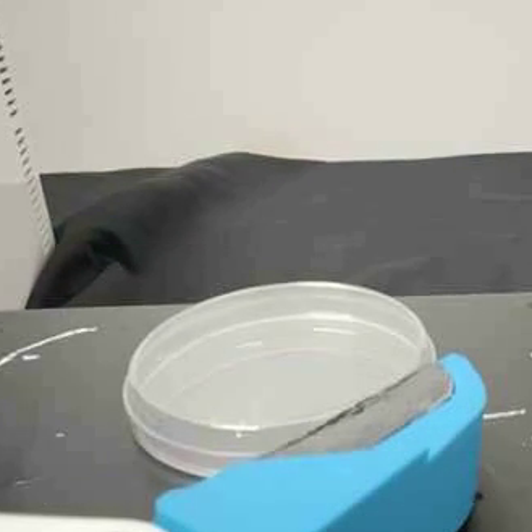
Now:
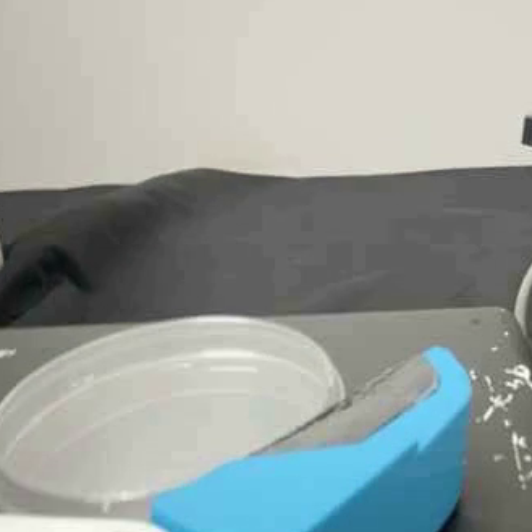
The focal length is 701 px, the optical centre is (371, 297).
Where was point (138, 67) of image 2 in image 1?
[179, 52]
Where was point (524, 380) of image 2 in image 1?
out of view
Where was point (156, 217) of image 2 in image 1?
[198, 201]
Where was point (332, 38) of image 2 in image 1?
[371, 21]
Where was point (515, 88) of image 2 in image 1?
out of view
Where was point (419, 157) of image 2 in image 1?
[457, 141]
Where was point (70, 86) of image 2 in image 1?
[113, 71]
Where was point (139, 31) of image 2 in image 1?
[181, 16]
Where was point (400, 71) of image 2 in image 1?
[438, 55]
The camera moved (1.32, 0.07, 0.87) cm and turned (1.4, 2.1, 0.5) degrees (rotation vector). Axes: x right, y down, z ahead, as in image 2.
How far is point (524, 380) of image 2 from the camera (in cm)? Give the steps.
Match in image 1: out of view, so can't triangulate
Estimated depth ≈ 23.4 cm
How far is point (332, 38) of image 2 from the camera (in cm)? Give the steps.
Match in image 1: (371, 21)
Lens distortion: small
Without the rotation = (371, 21) rotated by (-1.4, -2.1, -0.5) degrees = (343, 41)
Disparity in x = 343 - 332 = 11 px
Pixels from centre = 343 - 371 = -28 px
Depth = (focal length * move right - pixels from centre * move ahead) / disparity = (701 * 1.32 - (-28) * 0.87) / 11 = (925.32 - (-24.36)) / 11 = 949.68 / 11 = 86.3 cm
